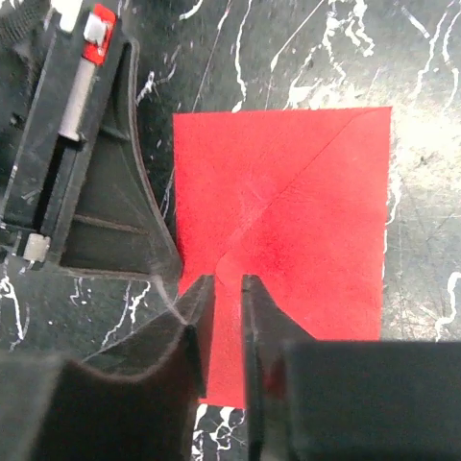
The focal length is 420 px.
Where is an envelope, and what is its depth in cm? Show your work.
Location: (281, 170)
Endpoints: (184, 260), (382, 255)
Size in pixels = √((382 − 184)² + (260 − 255)²) = 198 px
True size ≈ 10.5 cm
Depth = focal length × true size / size in pixels = 420 × 10.5 / 198 = 22.3 cm
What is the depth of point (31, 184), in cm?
14.1
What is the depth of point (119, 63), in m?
0.170
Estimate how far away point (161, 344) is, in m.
0.083
